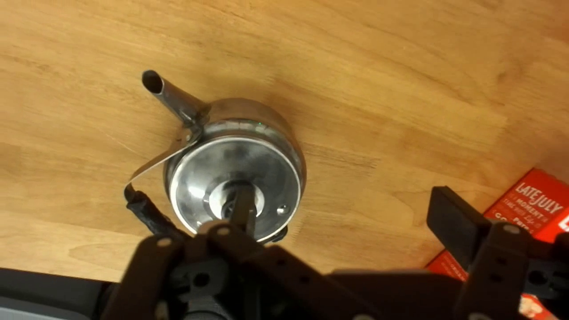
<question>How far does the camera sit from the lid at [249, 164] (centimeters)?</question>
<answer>21.1cm</answer>
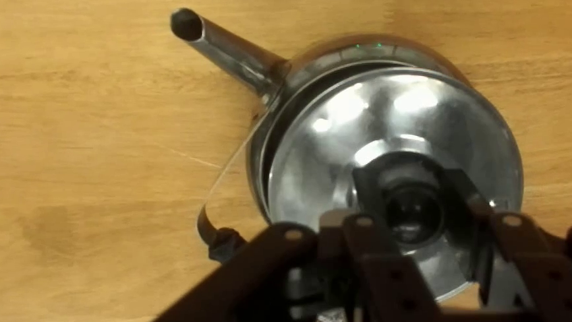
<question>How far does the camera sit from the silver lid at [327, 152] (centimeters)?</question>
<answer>16.6cm</answer>
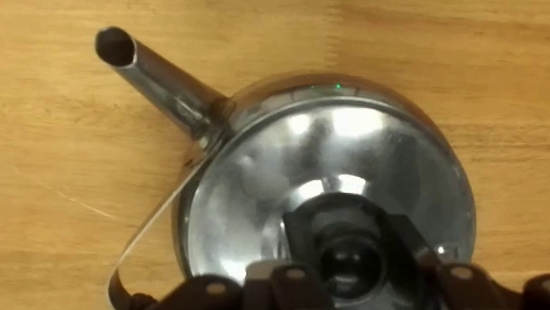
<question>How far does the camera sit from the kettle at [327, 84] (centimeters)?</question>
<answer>17.1cm</answer>
